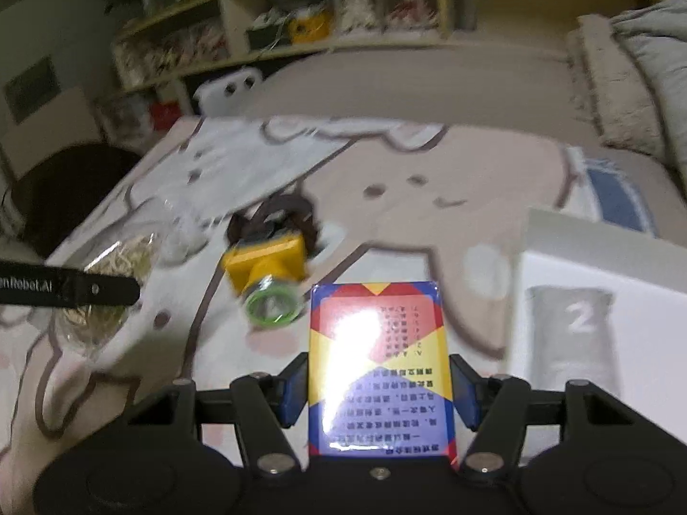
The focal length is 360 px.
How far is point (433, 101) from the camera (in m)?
0.591
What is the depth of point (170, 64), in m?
1.103
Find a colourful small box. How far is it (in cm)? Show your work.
Pixel: (379, 362)
Edges: (309, 373), (449, 373)
Size in the image = 449 - 309 = 140 px
Real size: about 4.8 cm
Distance from the camera = focal length * real size / size in the image = 360 * 4.8 / 140 = 12.3 cm
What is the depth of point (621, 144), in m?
0.485
